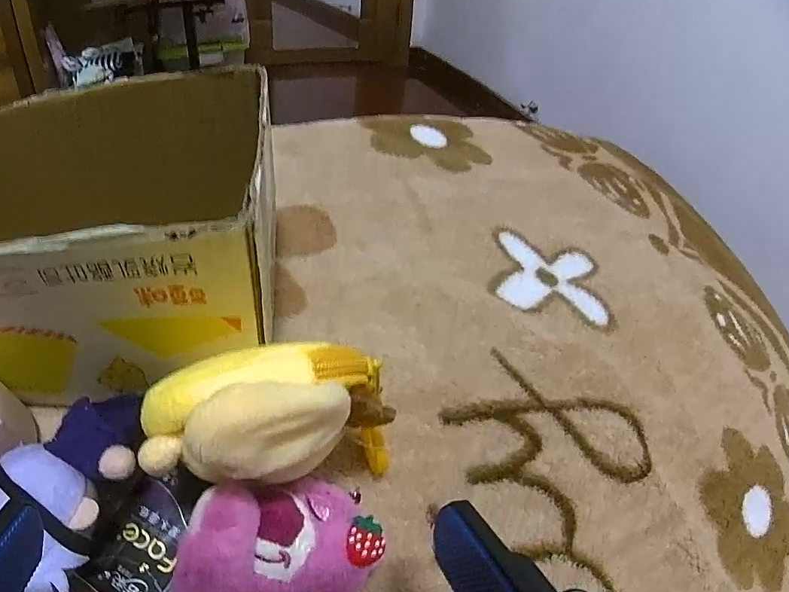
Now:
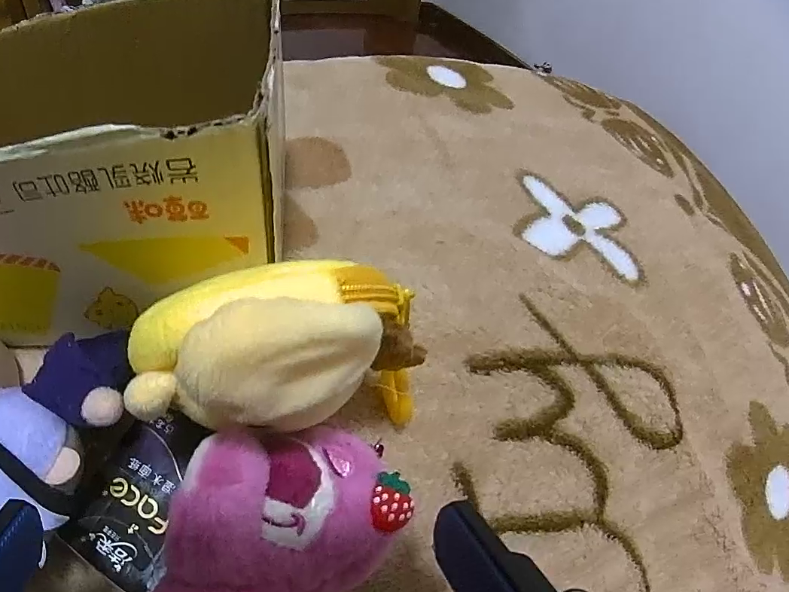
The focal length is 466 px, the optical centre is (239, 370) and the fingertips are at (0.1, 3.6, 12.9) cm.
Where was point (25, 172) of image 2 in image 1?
[49, 262]
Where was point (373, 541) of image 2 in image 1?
[350, 574]
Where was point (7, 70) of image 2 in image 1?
[19, 143]
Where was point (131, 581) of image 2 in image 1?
out of view
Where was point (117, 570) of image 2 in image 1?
out of view
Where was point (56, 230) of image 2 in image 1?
[75, 309]
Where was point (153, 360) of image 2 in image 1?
[163, 427]
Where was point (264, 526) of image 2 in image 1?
[256, 562]
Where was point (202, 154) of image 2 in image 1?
[200, 251]
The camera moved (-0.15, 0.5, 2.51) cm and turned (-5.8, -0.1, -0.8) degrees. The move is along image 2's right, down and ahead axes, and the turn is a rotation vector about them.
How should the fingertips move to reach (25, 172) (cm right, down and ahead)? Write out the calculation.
Match in image 1: (49, 262)
Lens distortion: too large to triangulate
Depth: about 11.5 cm
Right of the camera: about -6.1 cm
Down from the camera: about -5.7 cm
Offset = (right, down, depth) - fingertips = (-6.1, -5.7, 11.5) - (0.1, 3.6, 12.9) = (-6.2, -9.3, -1.4) cm
Between the fingers? no
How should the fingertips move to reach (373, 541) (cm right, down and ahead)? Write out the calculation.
Match in image 1: (350, 574)
Lens distortion: large, but it mostly cancels out here
With the camera's turn undone = (350, 574) rotated by (5.8, 0.1, 0.8) degrees = (344, 522)
Parallax in x = 344 - 373 = -29 px
Pixels from centre = 344 - 239 = 105 px
Depth = (focal length * move right - pixels from centre * move ahead) / parallax = (466 * (-0.15) - 105 * 2.51) / (-29) = (-69.9 - 263.55) / (-29) = -333.45 / (-29) = 11.5 cm
Right of the camera: about 3.6 cm
Down from the camera: about 4.6 cm
Offset = (right, down, depth) - fingertips = (3.6, 4.6, 11.5) - (0.1, 3.6, 12.9) = (3.5, 1.0, -1.4) cm
Between the fingers? maybe
